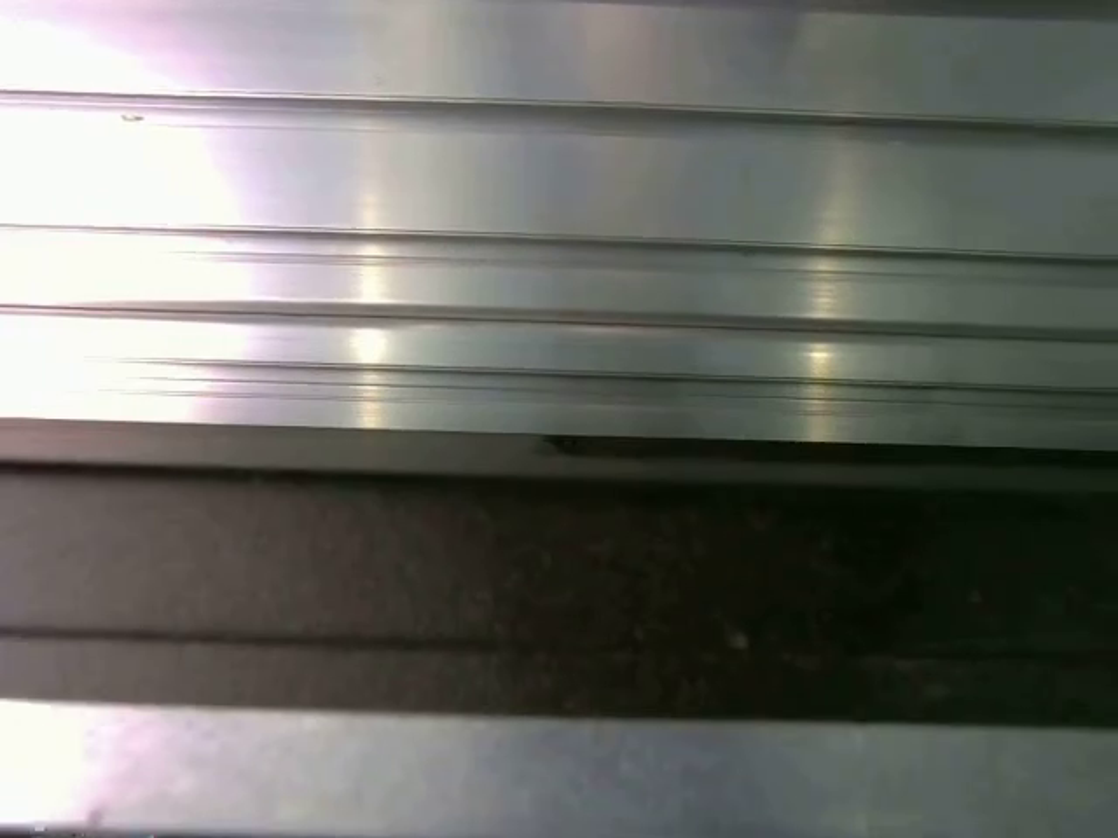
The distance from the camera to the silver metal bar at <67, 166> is 205 mm.
